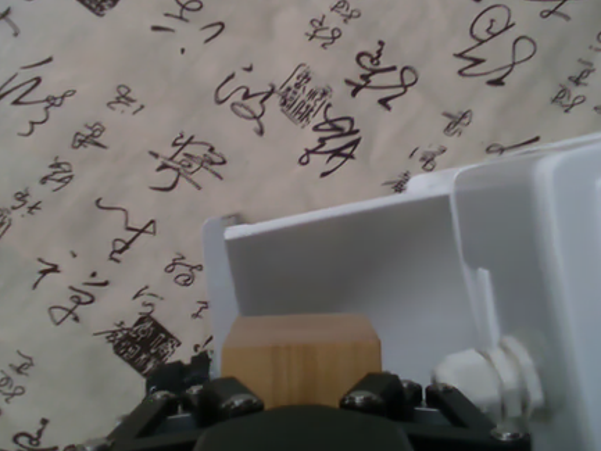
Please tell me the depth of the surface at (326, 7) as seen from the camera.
roughly 38.2 centimeters

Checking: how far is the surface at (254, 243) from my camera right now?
roughly 36.5 centimeters

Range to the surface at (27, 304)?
roughly 37.5 centimeters

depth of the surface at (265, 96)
roughly 38.1 centimeters

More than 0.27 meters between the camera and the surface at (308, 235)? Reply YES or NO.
YES

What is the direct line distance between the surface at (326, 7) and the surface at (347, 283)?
roughly 16.9 centimeters

